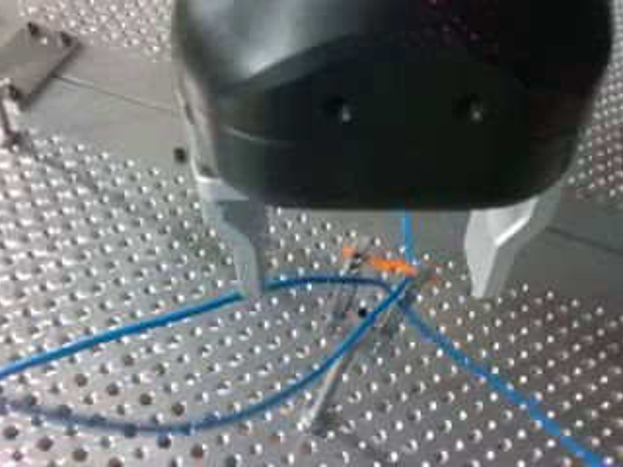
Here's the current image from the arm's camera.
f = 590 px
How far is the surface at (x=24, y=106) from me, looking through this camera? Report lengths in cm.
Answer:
48.2 cm.
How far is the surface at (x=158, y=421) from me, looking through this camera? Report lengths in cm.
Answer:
34.7 cm.
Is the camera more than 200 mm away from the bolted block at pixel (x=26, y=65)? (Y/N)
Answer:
Y.
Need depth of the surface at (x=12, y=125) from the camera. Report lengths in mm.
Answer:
467 mm.
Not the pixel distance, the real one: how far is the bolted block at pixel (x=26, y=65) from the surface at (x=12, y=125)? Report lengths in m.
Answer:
0.068 m.
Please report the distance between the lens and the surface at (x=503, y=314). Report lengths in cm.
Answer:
43.4 cm.
